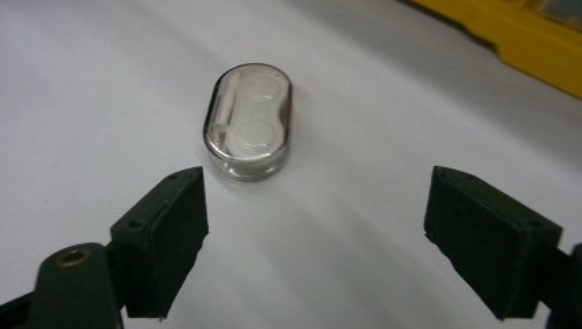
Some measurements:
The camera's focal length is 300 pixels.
(1) Is it more than 0.1 meters from the camera to the surface at column 563, row 141?
Solution: Yes
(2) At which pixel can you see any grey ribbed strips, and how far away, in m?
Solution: Grey ribbed strips not visible
(3) Camera distance of the surface at column 424, row 76, in m?
Solution: About 0.177 meters
(4) Find any case. Give the pixel, then the depth in m.
Solution: column 249, row 122, 0.139 meters
